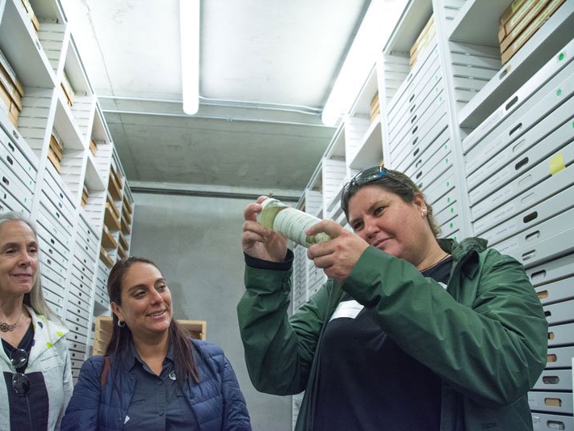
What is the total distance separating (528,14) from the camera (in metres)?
1.99

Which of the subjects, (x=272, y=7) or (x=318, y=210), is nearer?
(x=272, y=7)

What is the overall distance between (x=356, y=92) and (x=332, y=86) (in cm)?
50

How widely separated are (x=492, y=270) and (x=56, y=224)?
3.13 metres

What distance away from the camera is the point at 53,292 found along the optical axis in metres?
3.34

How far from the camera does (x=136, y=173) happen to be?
6.44m

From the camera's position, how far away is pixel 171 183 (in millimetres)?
6709

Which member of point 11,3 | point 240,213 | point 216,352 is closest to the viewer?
point 216,352

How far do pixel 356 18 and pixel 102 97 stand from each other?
2604 mm

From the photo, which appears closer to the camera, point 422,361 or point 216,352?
point 422,361

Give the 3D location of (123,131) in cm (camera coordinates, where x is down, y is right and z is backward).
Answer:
(-94, -184, -539)

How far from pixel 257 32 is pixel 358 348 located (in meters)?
3.40

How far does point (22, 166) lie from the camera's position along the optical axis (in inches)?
105

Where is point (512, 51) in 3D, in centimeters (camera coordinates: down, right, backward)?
(-70, 96, -208)

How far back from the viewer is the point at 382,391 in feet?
3.30

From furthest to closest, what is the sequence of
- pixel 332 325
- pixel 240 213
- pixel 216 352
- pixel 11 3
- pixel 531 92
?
1. pixel 240 213
2. pixel 11 3
3. pixel 216 352
4. pixel 531 92
5. pixel 332 325

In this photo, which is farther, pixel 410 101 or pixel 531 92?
pixel 410 101

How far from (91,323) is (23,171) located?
204cm

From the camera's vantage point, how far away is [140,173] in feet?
21.1

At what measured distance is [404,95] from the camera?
2918 millimetres

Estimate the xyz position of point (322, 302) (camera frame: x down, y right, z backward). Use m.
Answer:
(0.24, 0.10, -1.33)

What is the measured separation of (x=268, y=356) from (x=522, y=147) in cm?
125

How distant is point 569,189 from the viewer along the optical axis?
151 cm
